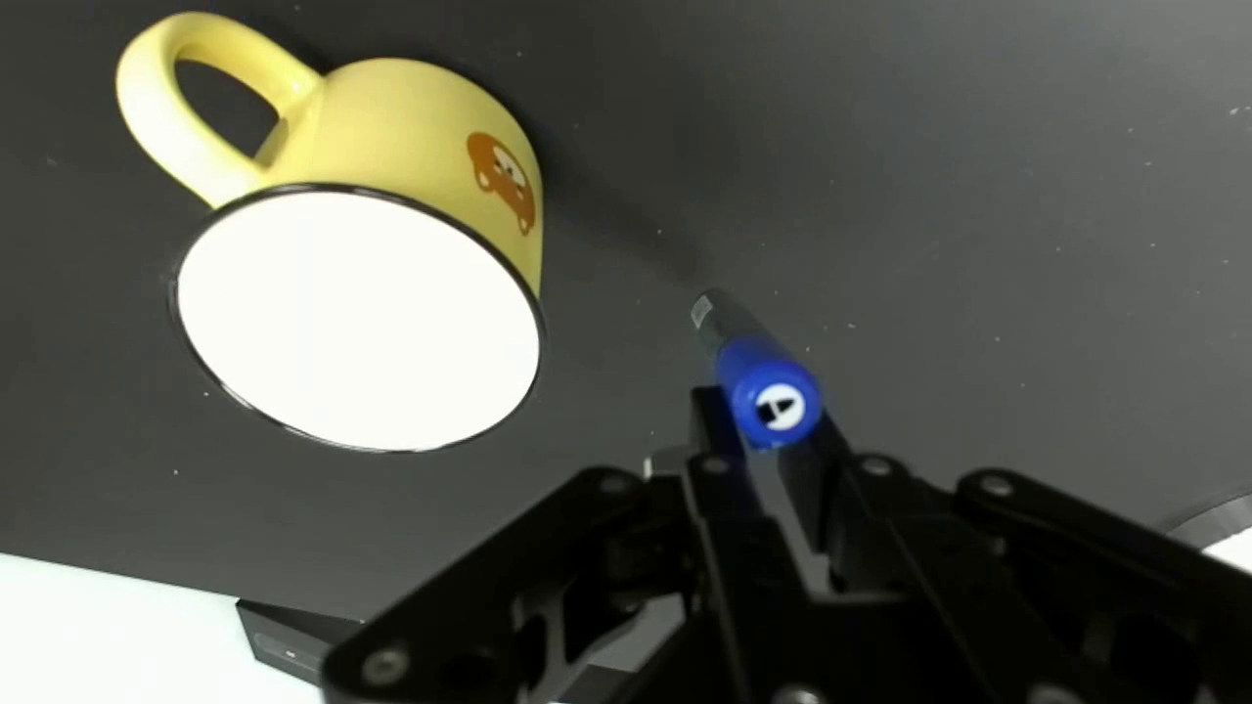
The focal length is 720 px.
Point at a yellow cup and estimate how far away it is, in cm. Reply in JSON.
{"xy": [372, 238], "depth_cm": 16.7}
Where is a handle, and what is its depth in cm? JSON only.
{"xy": [201, 37], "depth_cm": 18.5}
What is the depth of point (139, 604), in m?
0.693
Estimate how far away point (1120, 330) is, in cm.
32.4
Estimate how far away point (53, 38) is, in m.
0.216
